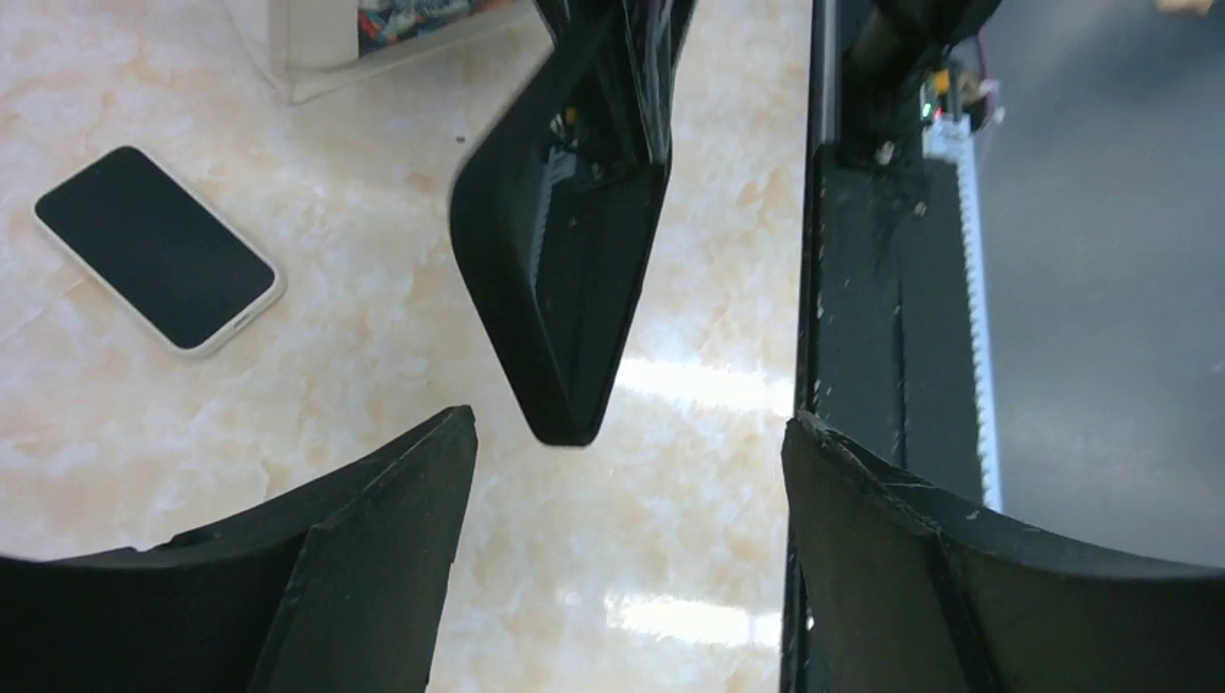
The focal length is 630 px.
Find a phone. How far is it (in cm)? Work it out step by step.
Location: (159, 249)
Opposite edges: (115, 294), (202, 201)
Size in pixels = √((202 − 115)² + (294 − 201)²) = 127 px
Actual size ≈ 7.5 cm
Depth = focal length × actual size ÷ size in pixels = 630 × 7.5 ÷ 127 = 37.2 cm
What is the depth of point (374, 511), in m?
0.09
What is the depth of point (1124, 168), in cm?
52.7
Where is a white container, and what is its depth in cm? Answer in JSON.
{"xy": [299, 35], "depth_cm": 39.7}
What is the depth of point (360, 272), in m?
0.41
